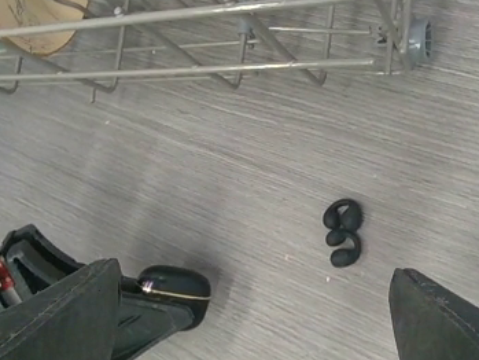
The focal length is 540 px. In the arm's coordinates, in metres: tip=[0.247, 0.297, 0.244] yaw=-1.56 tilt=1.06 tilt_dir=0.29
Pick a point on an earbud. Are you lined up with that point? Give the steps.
Earbud: at (347, 256)
Where the gripper would land if lowered straight down: (408, 284)
Offset right in the image ≈ -0.037 m
Offset up in the image ≈ 0.018 m
Image right, in the arm's axes = (cos(yaw), sin(yaw)) = (cos(-1.56), sin(-1.56)) = (0.011, -1.000)
Image up, in the arm's axes = (-sin(yaw), cos(yaw)) = (1.000, 0.011)
Move = offset right × image right + offset up × image up = -0.037 × (0.011, -1.000) + 0.018 × (1.000, 0.011) = (0.018, 0.037) m
New position = tip + move = (0.247, 0.297) + (0.018, 0.037) = (0.265, 0.334) m
Length of the move = √(0.018² + 0.037²) = 0.041 m
Lined up (within 0.02 m)? 0.041 ≥ 0.02, so no
